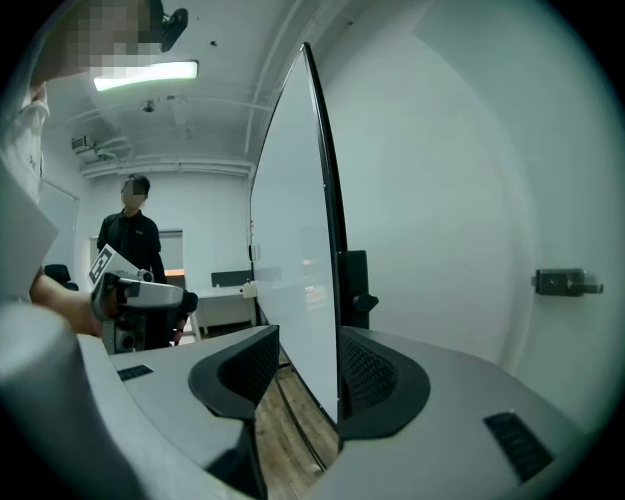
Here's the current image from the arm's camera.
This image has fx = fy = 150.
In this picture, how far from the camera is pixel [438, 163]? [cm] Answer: 48.8
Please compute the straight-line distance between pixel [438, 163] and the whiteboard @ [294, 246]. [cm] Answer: 71.0
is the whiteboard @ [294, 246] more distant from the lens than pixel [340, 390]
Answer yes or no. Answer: Yes.
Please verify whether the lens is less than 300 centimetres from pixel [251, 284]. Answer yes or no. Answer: Yes.
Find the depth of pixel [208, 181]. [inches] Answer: 90.7
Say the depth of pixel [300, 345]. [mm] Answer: 310
